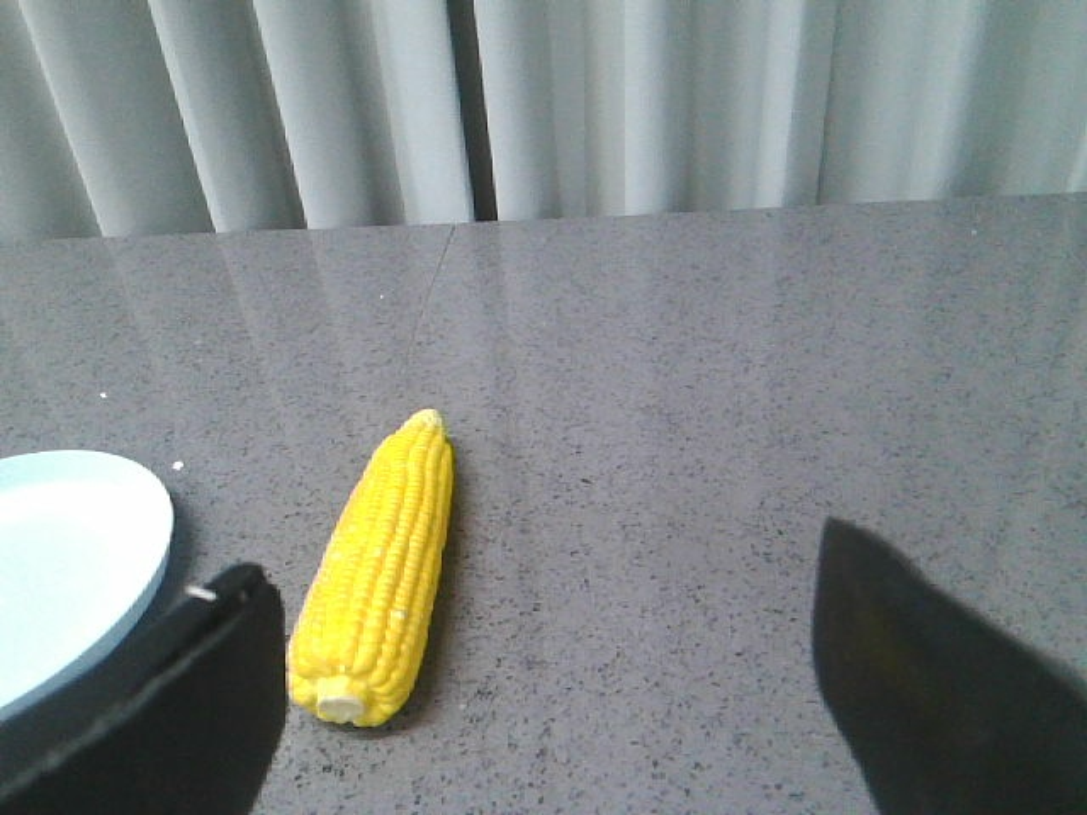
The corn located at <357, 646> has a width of 4.7 cm.
